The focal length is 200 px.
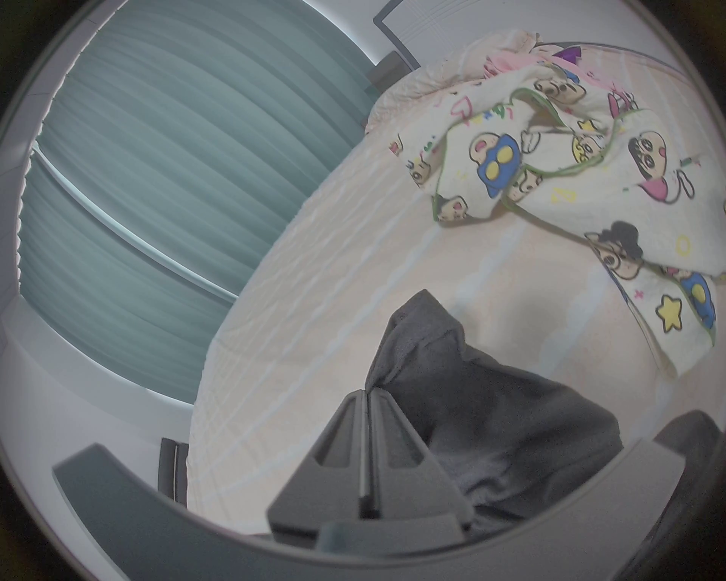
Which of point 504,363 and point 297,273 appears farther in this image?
point 297,273

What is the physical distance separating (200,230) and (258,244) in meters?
0.39

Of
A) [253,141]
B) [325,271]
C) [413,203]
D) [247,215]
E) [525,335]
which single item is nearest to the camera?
[525,335]

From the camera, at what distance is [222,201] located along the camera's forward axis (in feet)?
3.10

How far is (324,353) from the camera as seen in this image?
0.754 ft

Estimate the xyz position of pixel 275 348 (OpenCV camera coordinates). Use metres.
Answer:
(-0.158, 0.104, 0.330)

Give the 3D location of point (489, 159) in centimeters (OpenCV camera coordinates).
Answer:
(9.8, -10.1, 11.6)

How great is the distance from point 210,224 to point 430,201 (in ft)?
4.24

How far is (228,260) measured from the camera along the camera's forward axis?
3.706 ft

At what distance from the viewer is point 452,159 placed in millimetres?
139

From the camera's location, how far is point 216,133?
73.6 centimetres

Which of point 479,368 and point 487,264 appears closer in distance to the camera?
point 479,368

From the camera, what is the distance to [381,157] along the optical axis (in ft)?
1.43

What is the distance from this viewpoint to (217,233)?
1.02 metres

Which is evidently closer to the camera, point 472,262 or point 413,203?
point 472,262

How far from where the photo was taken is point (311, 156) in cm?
101.8

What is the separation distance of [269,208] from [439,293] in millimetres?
1231

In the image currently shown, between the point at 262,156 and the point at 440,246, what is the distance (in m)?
1.22

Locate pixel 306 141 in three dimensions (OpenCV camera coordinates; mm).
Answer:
(-334, -884, 962)

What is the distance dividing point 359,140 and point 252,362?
1343mm

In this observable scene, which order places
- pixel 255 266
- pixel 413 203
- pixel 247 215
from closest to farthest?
pixel 413 203 → pixel 247 215 → pixel 255 266

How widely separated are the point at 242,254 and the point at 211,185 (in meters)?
0.48

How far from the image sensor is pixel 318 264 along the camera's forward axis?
1.201 ft
